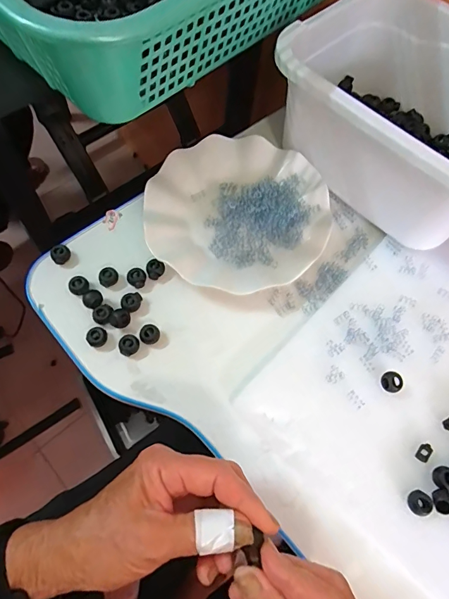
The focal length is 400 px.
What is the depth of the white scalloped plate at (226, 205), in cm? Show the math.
Edge pixels: (143, 214), (331, 214)
Actual size ≈ 19.2 cm
Apparent size = 331 − 143 = 188 px
Depth = focal length × actual size / apparent size = 400 × 19.2 / 188 = 40.9 cm
